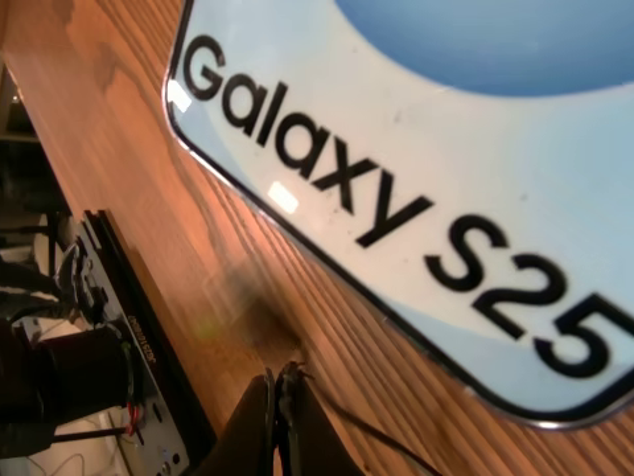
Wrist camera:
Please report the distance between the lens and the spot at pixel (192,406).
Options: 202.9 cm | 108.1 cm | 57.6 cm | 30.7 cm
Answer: 30.7 cm
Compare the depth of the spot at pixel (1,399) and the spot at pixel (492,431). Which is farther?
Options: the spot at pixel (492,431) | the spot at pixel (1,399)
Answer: the spot at pixel (1,399)
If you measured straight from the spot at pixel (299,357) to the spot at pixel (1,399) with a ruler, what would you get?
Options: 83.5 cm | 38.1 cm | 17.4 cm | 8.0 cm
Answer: 17.4 cm
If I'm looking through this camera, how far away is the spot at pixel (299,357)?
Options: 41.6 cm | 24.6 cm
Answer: 24.6 cm
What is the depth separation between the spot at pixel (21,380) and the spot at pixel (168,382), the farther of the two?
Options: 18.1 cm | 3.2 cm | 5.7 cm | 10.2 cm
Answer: 5.7 cm
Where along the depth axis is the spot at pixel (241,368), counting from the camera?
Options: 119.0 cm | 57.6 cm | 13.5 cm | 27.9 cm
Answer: 27.9 cm
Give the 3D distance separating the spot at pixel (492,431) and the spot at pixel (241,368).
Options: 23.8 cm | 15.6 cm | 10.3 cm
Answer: 15.6 cm
